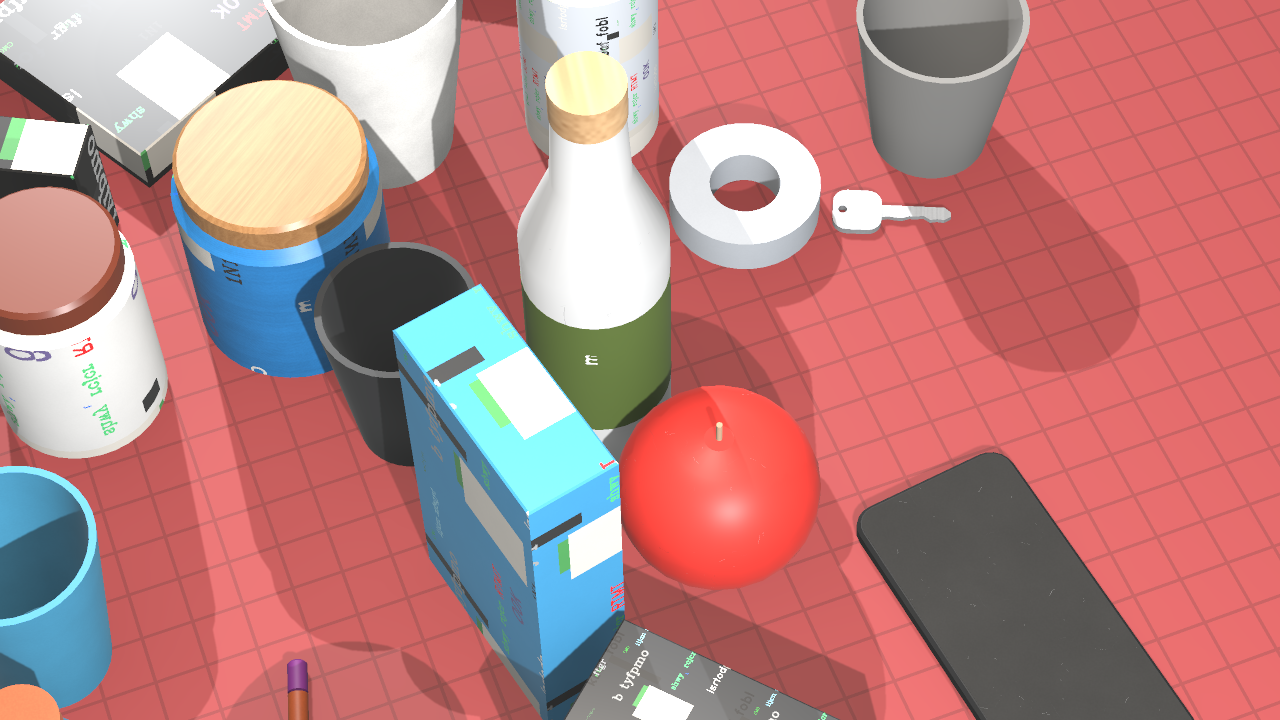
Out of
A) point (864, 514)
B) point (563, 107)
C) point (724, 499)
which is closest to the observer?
point (563, 107)

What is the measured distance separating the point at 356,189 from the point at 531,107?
5.83 inches

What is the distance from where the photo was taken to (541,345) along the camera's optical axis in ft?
3.553

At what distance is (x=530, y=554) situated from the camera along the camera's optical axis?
968mm

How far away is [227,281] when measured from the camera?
112.2 cm

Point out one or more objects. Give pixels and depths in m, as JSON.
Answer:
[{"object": "cup", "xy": [939, 46], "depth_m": 1.242}]

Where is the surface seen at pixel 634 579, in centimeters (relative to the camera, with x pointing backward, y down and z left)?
(-112.5, 9.2, 0.2)

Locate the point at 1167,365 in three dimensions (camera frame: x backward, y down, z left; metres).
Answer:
(-1.180, 0.002, -0.232)

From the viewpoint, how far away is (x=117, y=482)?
1.154 metres

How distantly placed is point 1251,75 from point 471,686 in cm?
47.8

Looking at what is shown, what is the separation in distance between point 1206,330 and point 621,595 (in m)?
0.318

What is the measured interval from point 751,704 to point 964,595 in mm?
139

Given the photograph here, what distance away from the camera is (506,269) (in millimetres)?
1213

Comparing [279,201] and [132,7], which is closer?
[279,201]

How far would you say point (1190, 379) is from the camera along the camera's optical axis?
117.6 centimetres

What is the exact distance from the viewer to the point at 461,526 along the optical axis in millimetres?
1046

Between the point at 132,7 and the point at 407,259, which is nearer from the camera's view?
the point at 407,259

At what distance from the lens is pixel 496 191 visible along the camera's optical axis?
123.7 cm
